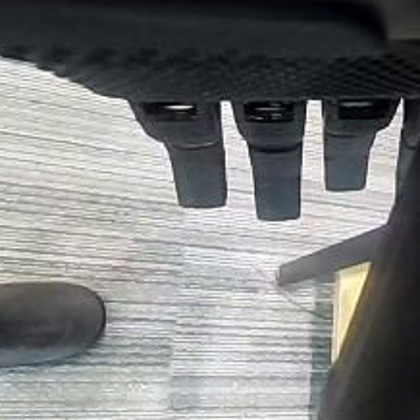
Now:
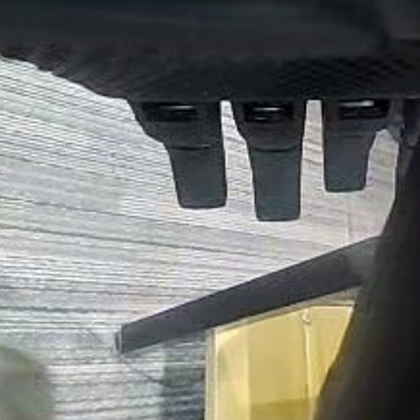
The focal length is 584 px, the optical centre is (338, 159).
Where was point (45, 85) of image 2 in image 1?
hidden
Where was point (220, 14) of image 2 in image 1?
on the gripper
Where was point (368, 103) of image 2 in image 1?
on the gripper
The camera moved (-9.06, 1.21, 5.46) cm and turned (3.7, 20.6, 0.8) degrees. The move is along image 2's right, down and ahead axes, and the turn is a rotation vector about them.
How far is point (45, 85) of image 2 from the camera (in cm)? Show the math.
In image 1: hidden, so can't triangulate
Depth ≈ 54.8 cm
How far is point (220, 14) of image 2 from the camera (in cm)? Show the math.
In image 1: it moves with the camera, so can't triangulate
Depth ≈ 6.1 cm
